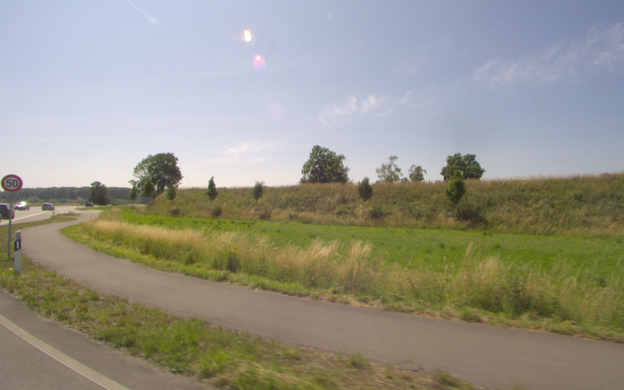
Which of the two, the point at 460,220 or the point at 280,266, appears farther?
the point at 460,220

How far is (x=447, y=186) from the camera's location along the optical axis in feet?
160

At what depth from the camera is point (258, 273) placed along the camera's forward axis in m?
10.3

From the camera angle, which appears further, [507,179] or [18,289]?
[507,179]

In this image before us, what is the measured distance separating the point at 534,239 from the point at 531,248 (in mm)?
8869

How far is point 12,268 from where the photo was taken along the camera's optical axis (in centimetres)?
939

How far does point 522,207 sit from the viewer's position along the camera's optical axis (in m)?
40.7

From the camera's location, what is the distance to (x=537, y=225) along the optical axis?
37.7m

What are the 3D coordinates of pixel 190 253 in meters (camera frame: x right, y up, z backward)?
(-4.38, -2.04, -12.85)

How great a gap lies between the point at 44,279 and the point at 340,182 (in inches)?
2461

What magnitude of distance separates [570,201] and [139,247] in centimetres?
4243

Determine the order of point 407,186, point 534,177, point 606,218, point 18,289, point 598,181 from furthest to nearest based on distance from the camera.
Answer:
1. point 407,186
2. point 534,177
3. point 598,181
4. point 606,218
5. point 18,289

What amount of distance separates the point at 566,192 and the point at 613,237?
8816 mm

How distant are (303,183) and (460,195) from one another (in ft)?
114

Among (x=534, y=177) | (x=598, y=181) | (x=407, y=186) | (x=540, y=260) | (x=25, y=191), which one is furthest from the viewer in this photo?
(x=407, y=186)

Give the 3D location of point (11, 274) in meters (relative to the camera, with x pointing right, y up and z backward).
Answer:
(-7.08, -1.80, -8.31)

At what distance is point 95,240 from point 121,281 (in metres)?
14.0

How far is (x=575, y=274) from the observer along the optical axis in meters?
13.9

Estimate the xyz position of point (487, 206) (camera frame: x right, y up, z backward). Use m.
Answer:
(20.62, -1.32, -42.71)

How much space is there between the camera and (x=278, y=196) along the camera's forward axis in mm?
60547

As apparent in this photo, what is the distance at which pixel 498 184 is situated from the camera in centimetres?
4547

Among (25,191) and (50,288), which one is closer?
(50,288)

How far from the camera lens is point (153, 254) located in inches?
573
